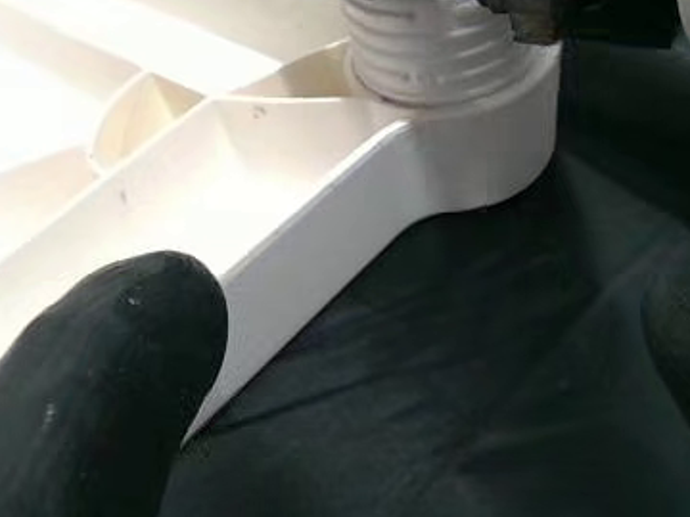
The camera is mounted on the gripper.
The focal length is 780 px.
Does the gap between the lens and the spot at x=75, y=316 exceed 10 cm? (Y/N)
N.
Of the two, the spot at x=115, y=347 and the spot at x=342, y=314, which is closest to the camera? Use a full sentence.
For the spot at x=115, y=347 versus the spot at x=342, y=314, closer to the camera is the spot at x=115, y=347.
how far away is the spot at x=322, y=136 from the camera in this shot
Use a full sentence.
By my estimate, the spot at x=322, y=136 is 19.1 cm from the camera.
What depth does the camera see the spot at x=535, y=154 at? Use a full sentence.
The spot at x=535, y=154 appears at a camera distance of 18.9 cm.
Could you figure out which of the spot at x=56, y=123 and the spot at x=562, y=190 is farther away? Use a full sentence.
Out of the spot at x=56, y=123 and the spot at x=562, y=190, the one further from the camera is the spot at x=56, y=123.
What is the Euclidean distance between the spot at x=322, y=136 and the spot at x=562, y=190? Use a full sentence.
The spot at x=322, y=136 and the spot at x=562, y=190 are 6.3 cm apart.
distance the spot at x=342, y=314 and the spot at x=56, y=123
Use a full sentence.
The estimated distance from the spot at x=56, y=123 to the spot at x=342, y=314 is 12.4 cm.
